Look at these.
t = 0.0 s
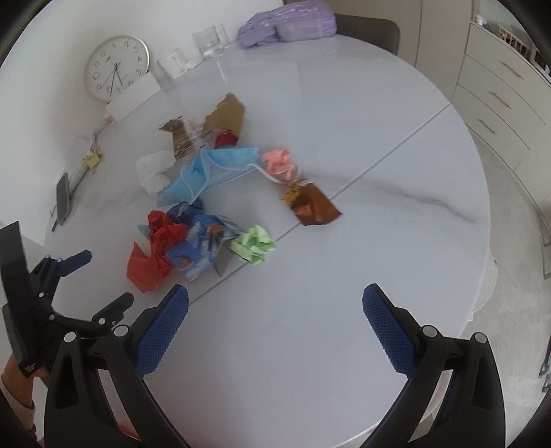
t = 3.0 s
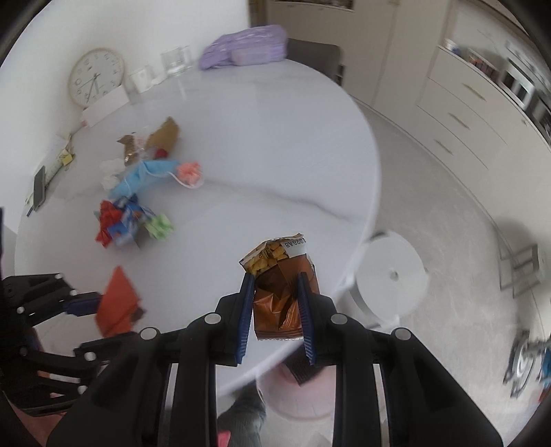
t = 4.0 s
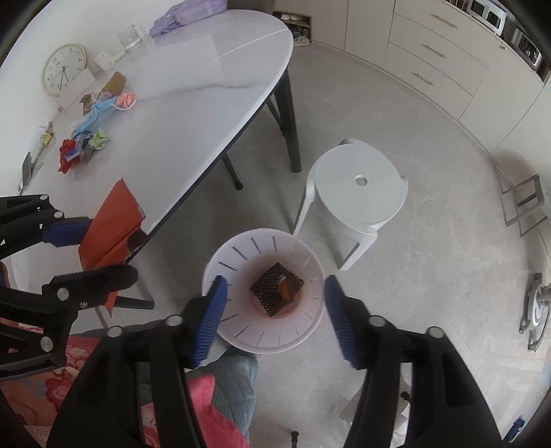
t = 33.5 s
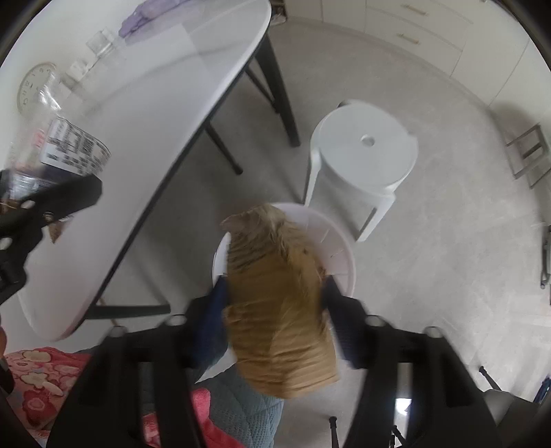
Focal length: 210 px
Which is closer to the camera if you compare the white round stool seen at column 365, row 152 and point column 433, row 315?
The white round stool seen at column 365, row 152

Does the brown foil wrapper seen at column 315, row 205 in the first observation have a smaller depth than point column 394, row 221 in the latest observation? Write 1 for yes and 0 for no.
1

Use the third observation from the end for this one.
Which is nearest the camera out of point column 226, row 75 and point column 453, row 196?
Point column 226, row 75

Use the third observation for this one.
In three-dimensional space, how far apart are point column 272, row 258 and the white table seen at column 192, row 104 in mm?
430 mm

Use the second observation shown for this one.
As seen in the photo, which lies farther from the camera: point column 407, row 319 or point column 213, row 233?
Point column 407, row 319

